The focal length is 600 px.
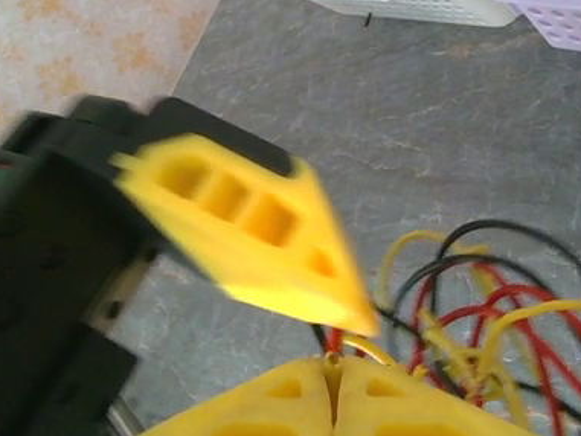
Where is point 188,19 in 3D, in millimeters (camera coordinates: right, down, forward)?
(-137, -266, 789)

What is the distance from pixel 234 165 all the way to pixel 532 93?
311 mm

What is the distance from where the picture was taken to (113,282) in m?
0.169

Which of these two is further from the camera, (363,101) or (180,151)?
(363,101)

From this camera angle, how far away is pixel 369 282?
1.407 ft

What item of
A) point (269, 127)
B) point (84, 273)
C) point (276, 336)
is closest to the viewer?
point (84, 273)

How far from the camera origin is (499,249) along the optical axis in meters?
0.367

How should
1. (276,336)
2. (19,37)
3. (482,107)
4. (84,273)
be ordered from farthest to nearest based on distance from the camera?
(19,37), (276,336), (482,107), (84,273)

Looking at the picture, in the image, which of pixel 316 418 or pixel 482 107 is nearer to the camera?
pixel 316 418

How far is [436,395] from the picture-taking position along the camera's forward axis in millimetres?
78

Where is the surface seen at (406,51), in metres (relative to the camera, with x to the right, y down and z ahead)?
(0.095, -0.137, 0.476)

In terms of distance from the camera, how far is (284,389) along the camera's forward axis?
0.082 meters

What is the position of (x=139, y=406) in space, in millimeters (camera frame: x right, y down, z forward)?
(-135, 168, 564)

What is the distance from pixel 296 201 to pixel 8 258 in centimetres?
6.7

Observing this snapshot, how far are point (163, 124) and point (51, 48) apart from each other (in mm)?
641

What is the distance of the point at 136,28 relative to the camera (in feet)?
2.476

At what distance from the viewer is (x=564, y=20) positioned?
0.329 metres

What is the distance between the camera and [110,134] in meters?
0.142

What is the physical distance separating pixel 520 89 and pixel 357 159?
0.139 meters

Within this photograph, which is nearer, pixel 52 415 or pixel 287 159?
pixel 287 159

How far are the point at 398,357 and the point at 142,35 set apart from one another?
0.555 m

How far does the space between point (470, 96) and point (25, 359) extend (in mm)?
350

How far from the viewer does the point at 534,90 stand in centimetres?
38.3
